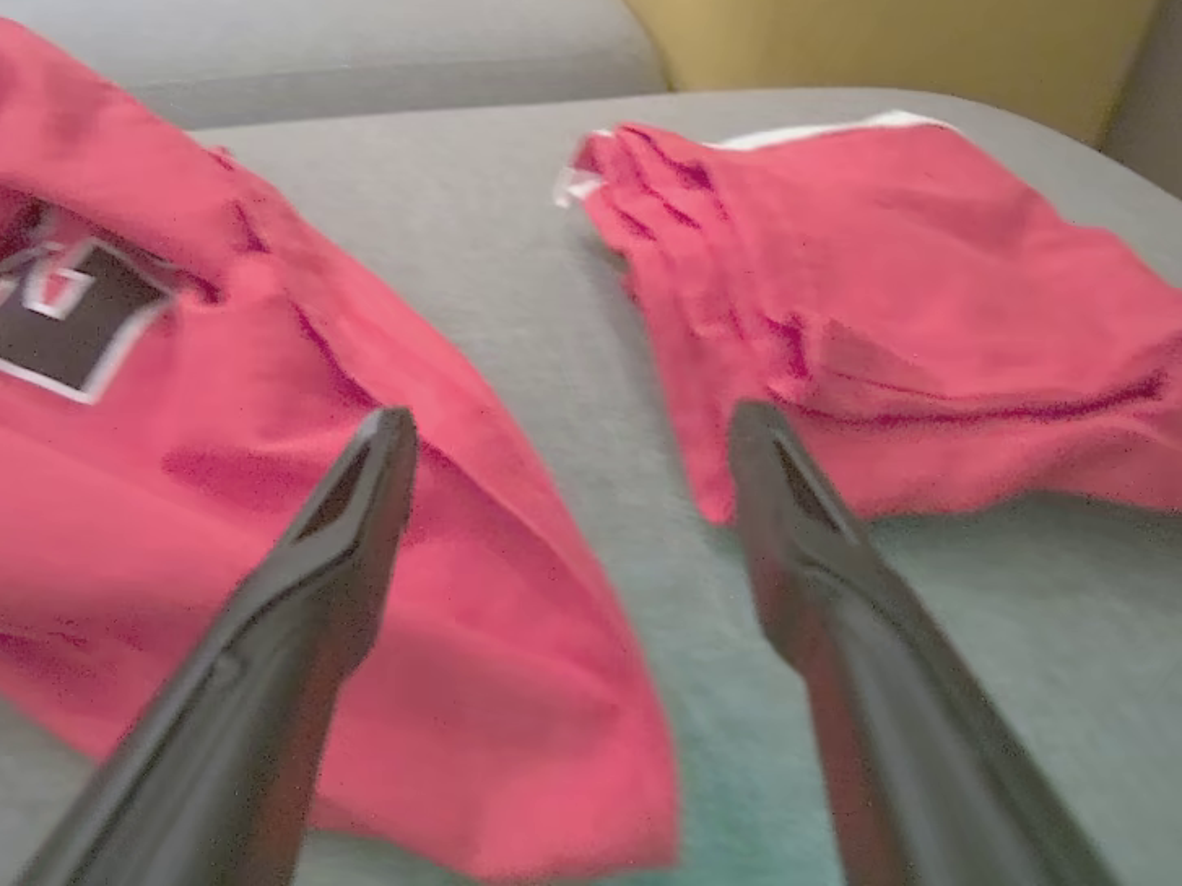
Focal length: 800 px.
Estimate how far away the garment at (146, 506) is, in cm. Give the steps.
Actual span ≈ 12.3 cm
Edge pixels: (45, 726), (286, 204)
Span in pixels = √((286 − 45)² + (726 − 204)²) = 575 px
Distance = focal length × actual span / span in pixels = 800 × 12.3 / 575 = 17.1 cm
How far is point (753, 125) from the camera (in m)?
0.373
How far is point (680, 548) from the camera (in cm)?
17.4
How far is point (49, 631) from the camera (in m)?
0.146
